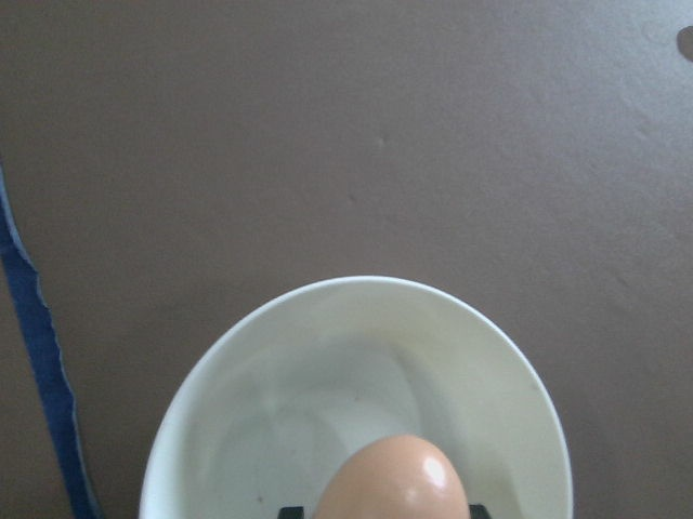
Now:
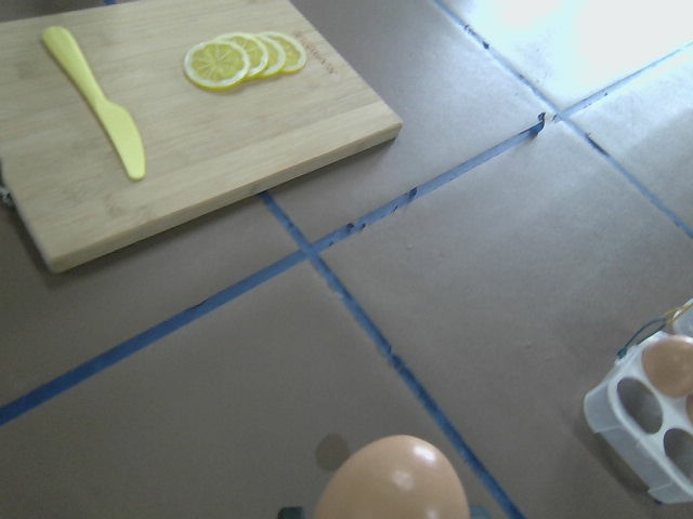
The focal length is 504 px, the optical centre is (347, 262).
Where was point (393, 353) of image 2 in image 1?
out of view
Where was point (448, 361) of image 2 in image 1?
out of view
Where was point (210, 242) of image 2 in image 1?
out of view
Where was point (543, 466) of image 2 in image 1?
out of view
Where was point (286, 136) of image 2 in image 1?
out of view
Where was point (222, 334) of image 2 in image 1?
out of view
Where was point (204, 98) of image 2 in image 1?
out of view
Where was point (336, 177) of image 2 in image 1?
out of view
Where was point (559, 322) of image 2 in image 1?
out of view
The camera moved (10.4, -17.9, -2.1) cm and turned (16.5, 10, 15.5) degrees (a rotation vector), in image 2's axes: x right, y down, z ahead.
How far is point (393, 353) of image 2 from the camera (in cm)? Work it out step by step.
Same point in image 1: out of view, so can't triangulate
Depth by eye ≈ 36.6 cm
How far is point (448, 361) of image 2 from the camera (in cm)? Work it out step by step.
Same point in image 1: out of view, so can't triangulate
Depth by eye ≈ 37.6 cm
